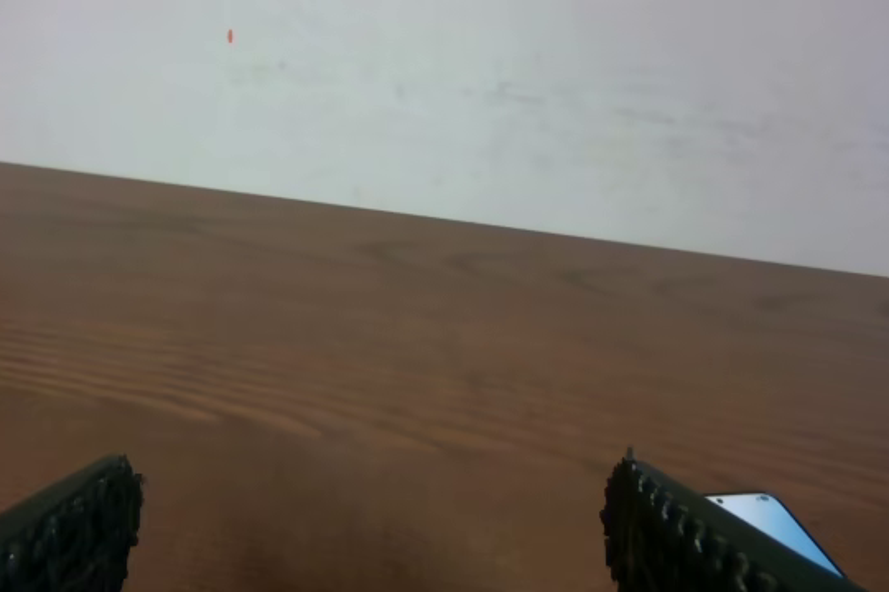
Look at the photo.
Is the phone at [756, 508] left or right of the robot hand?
right
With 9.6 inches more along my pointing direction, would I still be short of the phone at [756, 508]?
no
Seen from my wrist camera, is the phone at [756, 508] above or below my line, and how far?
down 6.5 inches
